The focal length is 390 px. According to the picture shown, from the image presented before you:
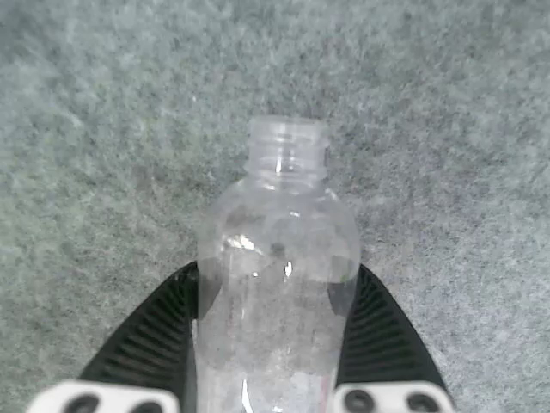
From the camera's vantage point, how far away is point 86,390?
0.236ft

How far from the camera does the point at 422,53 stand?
4.68 inches

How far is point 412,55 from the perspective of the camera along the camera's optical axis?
0.119 metres

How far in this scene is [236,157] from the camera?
123 mm

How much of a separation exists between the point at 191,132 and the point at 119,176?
2.6 centimetres

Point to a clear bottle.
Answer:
(277, 215)

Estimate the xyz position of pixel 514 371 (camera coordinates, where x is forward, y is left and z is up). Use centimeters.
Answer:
(16.9, -10.1, -7.2)

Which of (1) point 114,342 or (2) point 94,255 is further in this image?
(2) point 94,255

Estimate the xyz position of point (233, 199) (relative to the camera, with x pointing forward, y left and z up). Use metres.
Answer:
(0.123, 0.016, 0.003)

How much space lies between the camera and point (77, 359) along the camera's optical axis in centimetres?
14.3

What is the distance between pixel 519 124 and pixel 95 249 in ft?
0.484

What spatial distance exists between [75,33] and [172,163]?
44 mm

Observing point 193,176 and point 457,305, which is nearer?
point 193,176

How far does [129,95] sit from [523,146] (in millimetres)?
129

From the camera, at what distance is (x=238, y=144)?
12.2 centimetres

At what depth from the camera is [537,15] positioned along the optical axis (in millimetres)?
118

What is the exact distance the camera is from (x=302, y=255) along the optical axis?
127 millimetres
